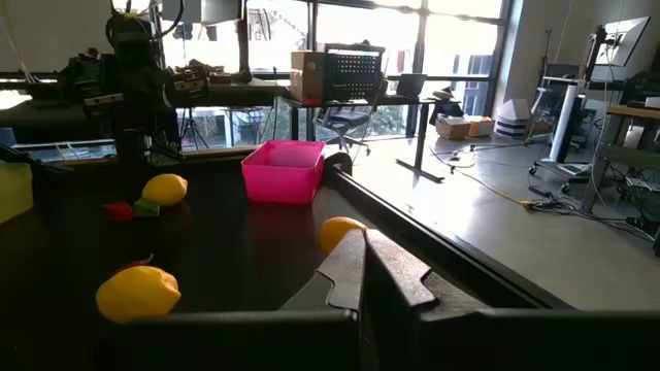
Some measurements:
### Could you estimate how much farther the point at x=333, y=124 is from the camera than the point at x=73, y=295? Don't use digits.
three hundred twenty-eight centimetres

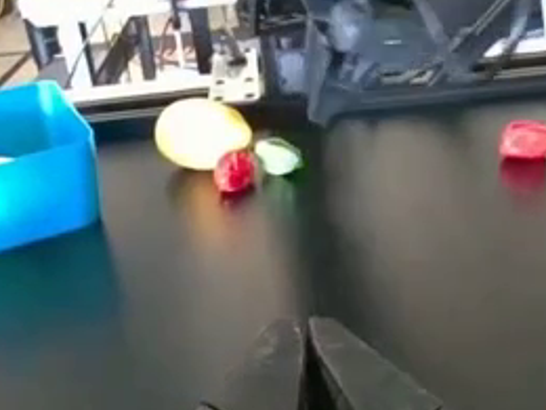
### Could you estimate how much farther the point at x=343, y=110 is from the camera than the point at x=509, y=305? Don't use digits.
twenty-seven centimetres

